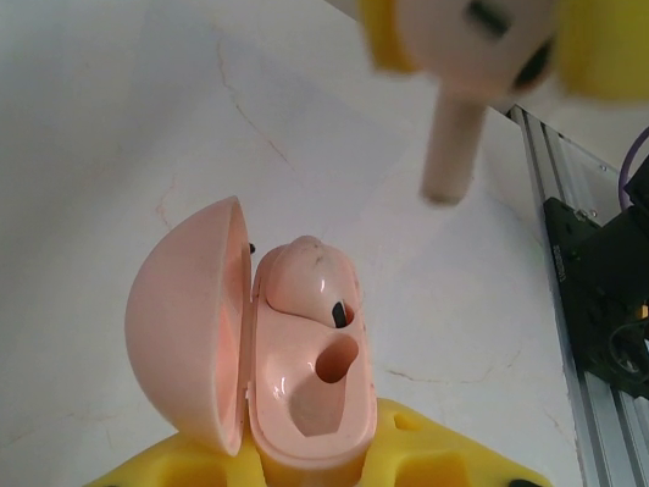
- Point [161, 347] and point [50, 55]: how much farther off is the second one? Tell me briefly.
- 20.9 cm farther.
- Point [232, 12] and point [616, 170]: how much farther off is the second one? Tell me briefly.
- 24.3 cm farther.
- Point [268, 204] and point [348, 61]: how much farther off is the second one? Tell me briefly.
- 18.9 cm farther.
